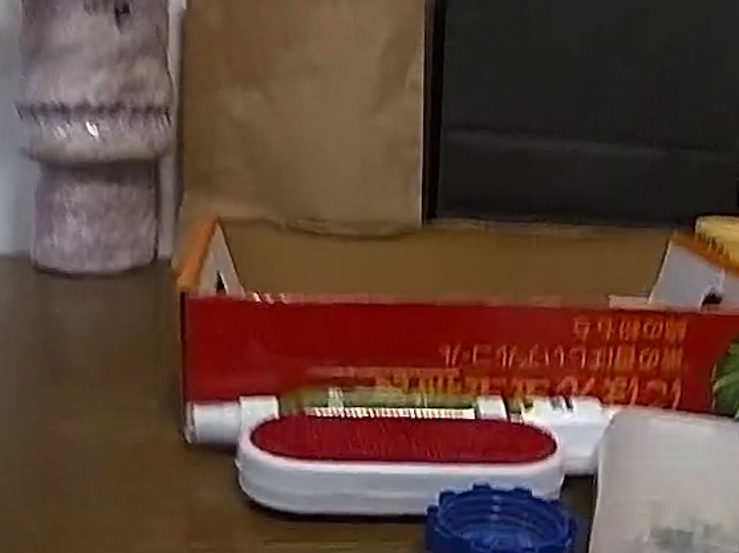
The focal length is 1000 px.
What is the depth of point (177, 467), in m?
0.432
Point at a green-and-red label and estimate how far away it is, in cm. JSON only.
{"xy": [400, 407], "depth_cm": 43.1}
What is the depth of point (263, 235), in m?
0.667
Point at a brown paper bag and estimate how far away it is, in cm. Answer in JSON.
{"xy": [307, 86], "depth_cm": 79.5}
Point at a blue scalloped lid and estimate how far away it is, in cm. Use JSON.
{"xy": [499, 537], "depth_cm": 33.3}
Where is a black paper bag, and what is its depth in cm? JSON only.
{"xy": [592, 47], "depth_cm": 73.3}
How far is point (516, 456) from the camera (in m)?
0.383
